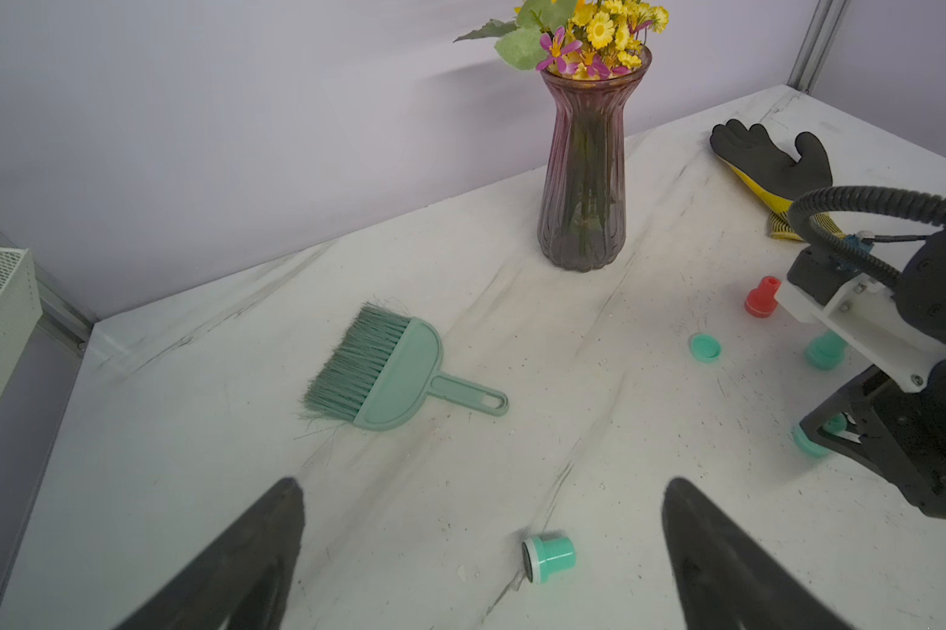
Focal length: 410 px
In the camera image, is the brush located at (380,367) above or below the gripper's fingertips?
above
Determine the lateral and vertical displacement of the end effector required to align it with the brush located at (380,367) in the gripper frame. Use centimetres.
left by 10.9 centimeters and down by 18.5 centimeters
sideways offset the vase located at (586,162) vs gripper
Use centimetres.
right by 9.7 centimeters
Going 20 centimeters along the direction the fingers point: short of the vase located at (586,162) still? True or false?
true
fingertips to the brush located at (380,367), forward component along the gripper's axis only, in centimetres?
about 26.9 centimeters
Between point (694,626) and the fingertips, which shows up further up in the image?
the fingertips
